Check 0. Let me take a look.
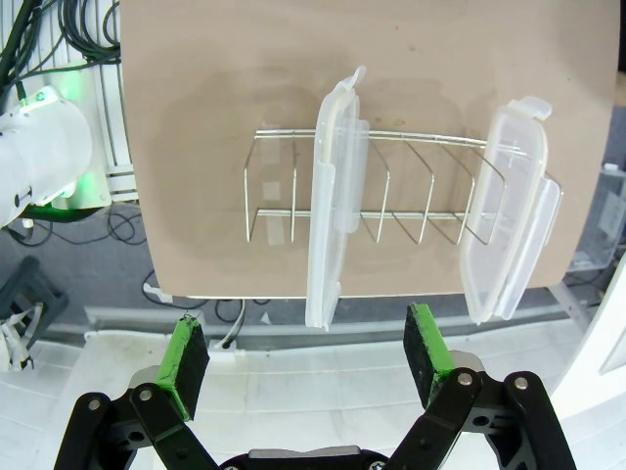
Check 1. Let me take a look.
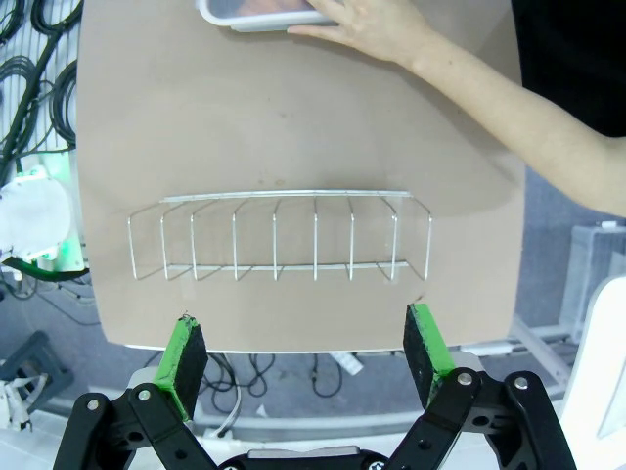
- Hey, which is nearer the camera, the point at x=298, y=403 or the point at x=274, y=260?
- The point at x=274, y=260
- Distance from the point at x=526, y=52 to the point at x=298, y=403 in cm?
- Roughly 155.4 cm
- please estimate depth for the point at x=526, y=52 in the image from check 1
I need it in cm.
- Roughly 39.2 cm
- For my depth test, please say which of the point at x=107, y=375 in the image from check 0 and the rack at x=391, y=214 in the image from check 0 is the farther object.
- The point at x=107, y=375 in the image from check 0
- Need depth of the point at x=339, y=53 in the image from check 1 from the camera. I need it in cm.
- Roughly 37.4 cm
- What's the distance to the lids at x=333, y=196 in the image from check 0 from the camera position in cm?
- Roughly 21.2 cm
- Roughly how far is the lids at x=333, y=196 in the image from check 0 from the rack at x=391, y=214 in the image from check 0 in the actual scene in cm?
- Roughly 19.7 cm
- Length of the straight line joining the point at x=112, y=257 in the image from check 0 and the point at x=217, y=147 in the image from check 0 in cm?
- Roughly 140.8 cm
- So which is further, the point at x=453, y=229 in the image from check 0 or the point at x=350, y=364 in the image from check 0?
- The point at x=350, y=364 in the image from check 0
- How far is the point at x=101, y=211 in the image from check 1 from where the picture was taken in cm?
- Roughly 42.0 cm
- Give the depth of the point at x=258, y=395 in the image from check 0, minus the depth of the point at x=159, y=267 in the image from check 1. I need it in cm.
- 100.0 cm
